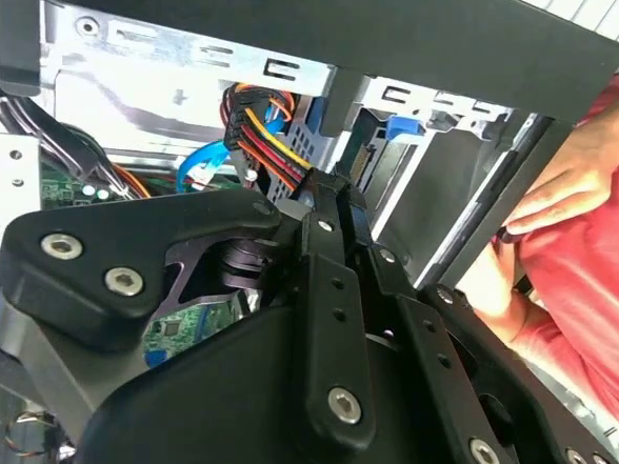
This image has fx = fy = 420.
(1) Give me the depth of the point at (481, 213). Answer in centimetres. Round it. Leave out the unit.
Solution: 22
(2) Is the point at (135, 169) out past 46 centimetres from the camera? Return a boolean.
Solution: False
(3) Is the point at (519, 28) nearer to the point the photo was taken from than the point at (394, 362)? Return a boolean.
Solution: False
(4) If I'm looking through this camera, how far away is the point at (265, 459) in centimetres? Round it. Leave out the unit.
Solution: 6
